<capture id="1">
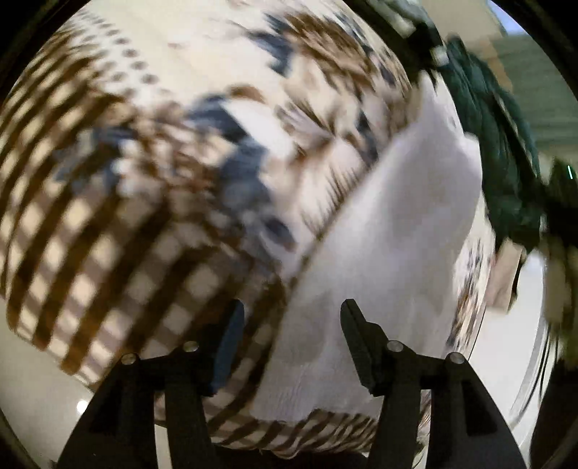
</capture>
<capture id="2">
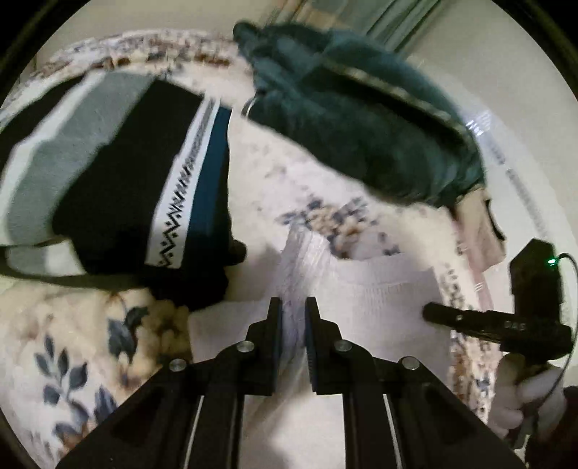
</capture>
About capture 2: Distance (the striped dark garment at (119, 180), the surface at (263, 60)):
0.576 m
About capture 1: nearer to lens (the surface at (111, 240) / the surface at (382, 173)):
The surface at (111, 240)
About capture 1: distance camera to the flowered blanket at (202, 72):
0.114 m
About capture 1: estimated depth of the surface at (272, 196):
0.147 m
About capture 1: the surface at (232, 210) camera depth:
0.132 m
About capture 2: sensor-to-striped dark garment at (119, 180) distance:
0.108 m
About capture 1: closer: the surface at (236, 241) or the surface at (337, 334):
The surface at (236, 241)
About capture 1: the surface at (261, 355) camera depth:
0.144 m
